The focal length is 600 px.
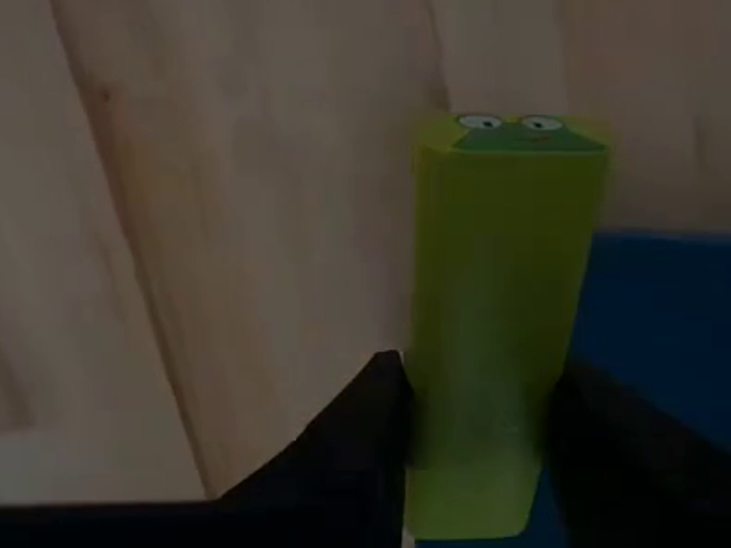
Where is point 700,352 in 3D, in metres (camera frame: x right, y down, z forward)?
(0.135, 0.032, 0.230)

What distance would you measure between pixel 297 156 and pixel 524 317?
0.17 metres

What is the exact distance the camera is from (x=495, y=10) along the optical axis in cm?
22.0

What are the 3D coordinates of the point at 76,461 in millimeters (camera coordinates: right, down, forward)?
(-124, 82, 270)

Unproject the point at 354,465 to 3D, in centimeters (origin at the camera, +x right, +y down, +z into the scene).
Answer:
(-0.1, 2.1, 6.5)

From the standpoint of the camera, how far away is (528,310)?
80 mm

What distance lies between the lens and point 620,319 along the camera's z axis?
0.759ft

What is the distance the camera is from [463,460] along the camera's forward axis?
92 mm

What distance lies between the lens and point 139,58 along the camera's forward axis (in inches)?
9.15

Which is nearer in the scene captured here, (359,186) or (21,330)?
(359,186)

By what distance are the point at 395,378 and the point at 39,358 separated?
0.722ft

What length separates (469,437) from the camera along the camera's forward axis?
0.297ft

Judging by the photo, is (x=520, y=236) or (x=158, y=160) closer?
(x=520, y=236)

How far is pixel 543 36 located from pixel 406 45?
0.170 ft

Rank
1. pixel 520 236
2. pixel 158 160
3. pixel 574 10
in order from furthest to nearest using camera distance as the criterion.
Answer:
1. pixel 158 160
2. pixel 574 10
3. pixel 520 236

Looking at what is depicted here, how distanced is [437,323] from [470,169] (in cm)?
2.2

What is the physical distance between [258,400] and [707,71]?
224 millimetres

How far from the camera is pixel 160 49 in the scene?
0.23 metres

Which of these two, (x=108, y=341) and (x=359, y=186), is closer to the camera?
(x=359, y=186)

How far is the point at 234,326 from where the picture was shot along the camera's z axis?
252mm

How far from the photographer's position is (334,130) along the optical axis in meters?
0.23

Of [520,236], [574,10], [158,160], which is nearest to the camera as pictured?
[520,236]

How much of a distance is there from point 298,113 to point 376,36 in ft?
0.14
